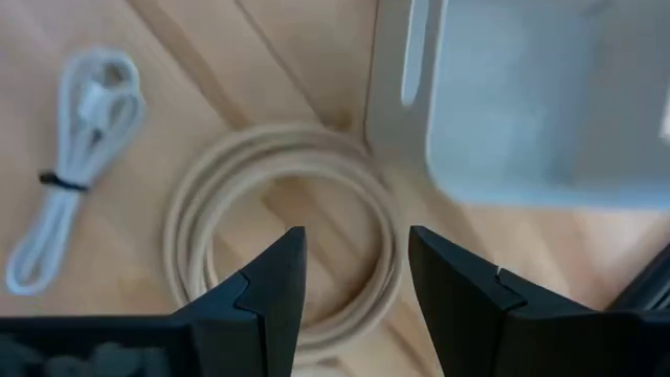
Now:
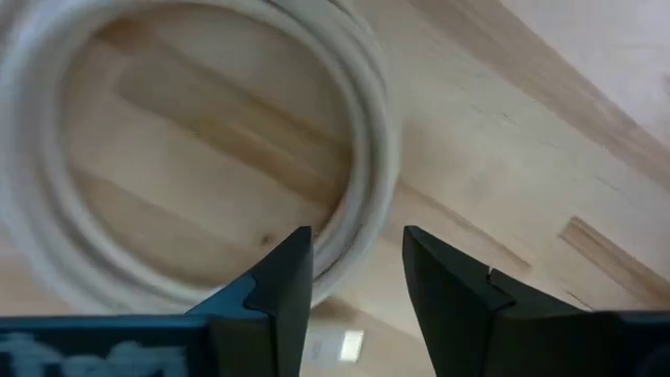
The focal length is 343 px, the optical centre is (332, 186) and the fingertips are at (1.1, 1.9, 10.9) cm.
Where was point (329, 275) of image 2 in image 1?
[338, 341]
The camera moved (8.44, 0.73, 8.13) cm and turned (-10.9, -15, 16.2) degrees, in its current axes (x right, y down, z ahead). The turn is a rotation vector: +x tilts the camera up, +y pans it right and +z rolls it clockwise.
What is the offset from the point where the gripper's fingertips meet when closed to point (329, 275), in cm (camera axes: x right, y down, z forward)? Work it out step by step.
Same point in image 1: (338, 341)
Lens distortion: small
Without the rotation = (338, 341) rotated by (10.9, 15, -16.2) degrees = (460, 254)
Parallax in x = 460 - 329 = 131 px
Pixels from centre = 460 - 332 = 128 px
Depth = (focal length * move right - pixels from centre * move ahead) / parallax = (343 * 8.44 - 128 * 8.13) / 131 = (2894.92 - 1040.64) / 131 = 1854.28 / 131 = 14.2 cm
Right of the camera = (x - centre x) * depth / focal length = (329 - 332) * 14.2 / 343 = -0.1 cm
Down from the camera = (y - centre y) * depth / focal length = (275 - 186) * 14.2 / 343 = 3.7 cm
Offset = (right, down, depth) - fingertips = (-0.1, 3.7, 14.2) - (1.1, 1.9, 10.9) = (-1.2, 1.8, 3.3) cm
Is that point where the fingertips would close? no
